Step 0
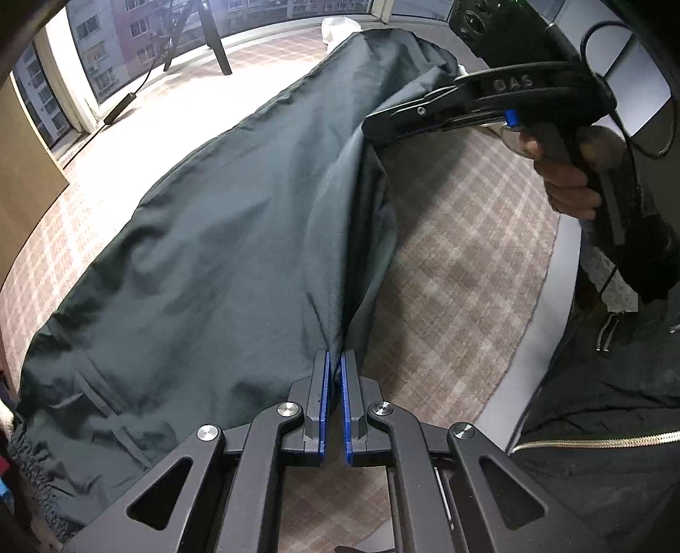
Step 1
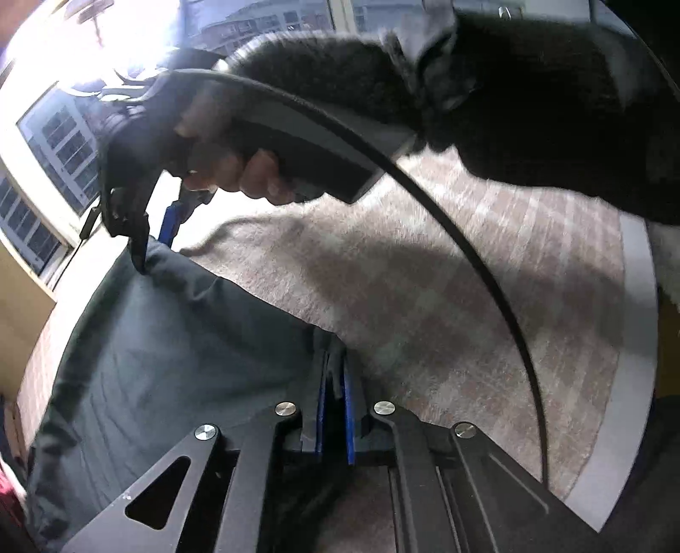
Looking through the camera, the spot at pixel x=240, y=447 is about 6.1cm away.
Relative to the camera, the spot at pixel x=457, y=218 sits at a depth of 21.6cm.
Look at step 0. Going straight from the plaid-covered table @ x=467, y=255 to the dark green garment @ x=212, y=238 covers 25.4cm.
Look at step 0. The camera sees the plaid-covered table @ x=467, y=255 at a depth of 25.7cm.
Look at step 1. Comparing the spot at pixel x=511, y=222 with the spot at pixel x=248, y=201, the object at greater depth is the spot at pixel x=248, y=201.
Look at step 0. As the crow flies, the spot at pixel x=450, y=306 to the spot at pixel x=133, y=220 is 31.5cm.
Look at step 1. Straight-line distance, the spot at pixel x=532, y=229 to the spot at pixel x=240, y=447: 27.8cm.
